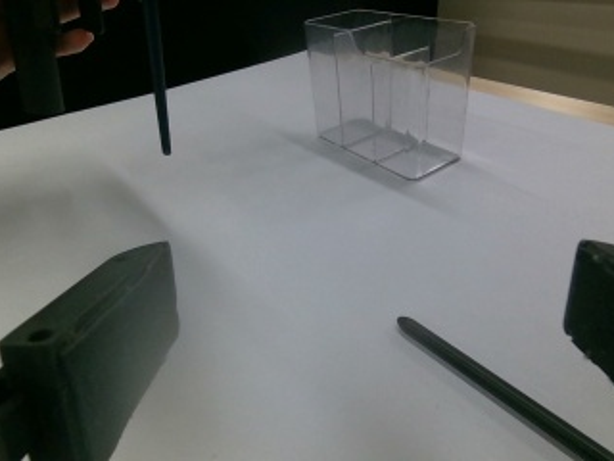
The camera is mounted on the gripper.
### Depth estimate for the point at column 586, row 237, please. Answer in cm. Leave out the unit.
23.1

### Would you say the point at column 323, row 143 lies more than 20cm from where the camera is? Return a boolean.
True

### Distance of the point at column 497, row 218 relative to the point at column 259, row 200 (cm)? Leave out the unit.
16.5

